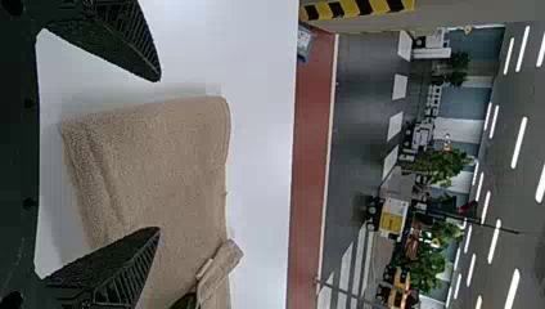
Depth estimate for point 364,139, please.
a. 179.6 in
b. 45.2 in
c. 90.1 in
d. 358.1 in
a. 179.6 in
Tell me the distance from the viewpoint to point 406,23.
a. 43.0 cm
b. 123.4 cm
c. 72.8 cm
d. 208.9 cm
d. 208.9 cm
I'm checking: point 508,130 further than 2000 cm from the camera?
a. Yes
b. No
b. No
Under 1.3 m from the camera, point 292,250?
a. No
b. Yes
a. No
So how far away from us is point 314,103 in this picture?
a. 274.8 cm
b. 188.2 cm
a. 274.8 cm
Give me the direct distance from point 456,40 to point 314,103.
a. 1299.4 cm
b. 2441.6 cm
a. 1299.4 cm
